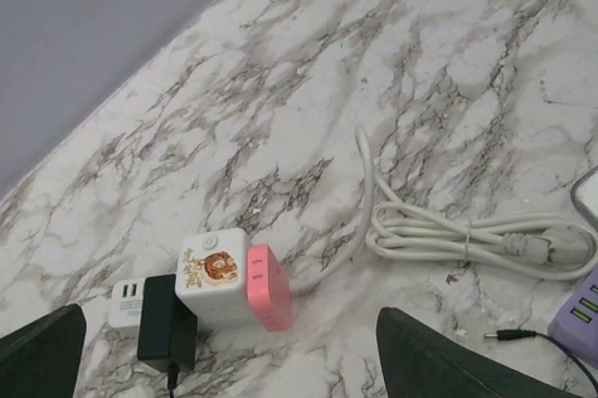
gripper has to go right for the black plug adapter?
no
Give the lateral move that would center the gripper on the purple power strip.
The sideways correction needed to align the end effector with the purple power strip is 0.23 m right.
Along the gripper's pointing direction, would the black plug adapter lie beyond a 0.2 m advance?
no
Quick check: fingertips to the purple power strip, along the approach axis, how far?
The remaining forward travel before the fingers are even with the purple power strip is 0.09 m.
